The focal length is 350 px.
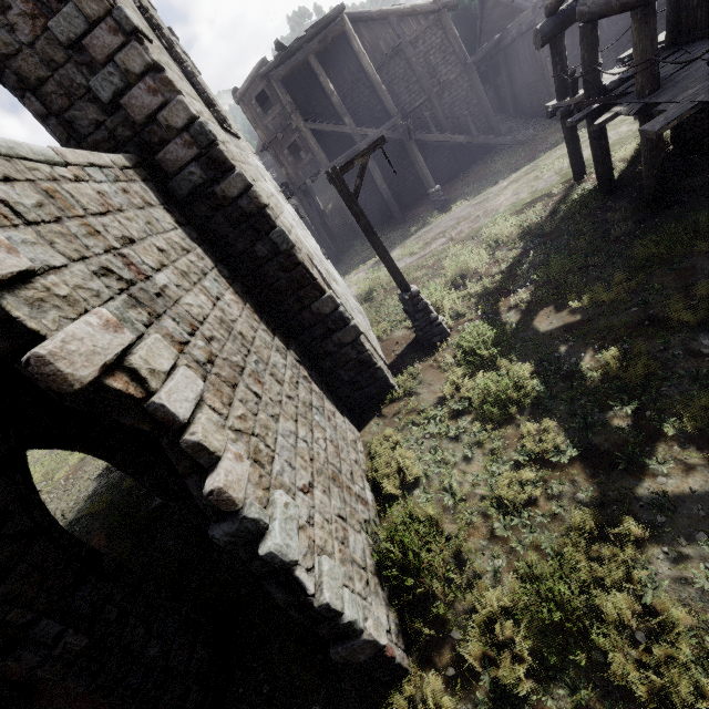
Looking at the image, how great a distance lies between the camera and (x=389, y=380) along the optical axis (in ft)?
28.8

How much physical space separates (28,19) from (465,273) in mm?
11191

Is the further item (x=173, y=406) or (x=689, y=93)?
(x=689, y=93)

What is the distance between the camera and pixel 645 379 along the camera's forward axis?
6016 mm

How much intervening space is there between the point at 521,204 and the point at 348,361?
421 inches

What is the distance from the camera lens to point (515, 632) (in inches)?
174

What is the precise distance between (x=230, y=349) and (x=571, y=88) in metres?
13.0

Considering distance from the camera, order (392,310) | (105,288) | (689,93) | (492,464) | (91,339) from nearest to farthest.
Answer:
(91,339) → (105,288) → (492,464) → (689,93) → (392,310)

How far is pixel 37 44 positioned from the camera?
17.8ft

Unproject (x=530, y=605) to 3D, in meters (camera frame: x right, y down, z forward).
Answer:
(2.26, 3.23, 4.57)

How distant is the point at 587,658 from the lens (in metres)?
3.95

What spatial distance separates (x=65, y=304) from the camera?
295cm

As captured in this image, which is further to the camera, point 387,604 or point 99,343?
point 387,604

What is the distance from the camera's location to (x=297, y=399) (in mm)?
6230

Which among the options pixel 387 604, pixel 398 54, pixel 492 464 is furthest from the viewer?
pixel 398 54

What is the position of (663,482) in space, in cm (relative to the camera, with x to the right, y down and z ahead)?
(415, 172, 477)

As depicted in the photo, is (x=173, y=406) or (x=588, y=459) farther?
(x=588, y=459)

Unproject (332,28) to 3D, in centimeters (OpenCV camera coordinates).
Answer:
(-109, -1648, 1791)

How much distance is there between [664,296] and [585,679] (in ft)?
22.3

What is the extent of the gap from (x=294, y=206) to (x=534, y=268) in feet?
28.2

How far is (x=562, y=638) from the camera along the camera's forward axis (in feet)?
13.2

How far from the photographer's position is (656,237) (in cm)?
845

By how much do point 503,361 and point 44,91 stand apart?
31.7ft
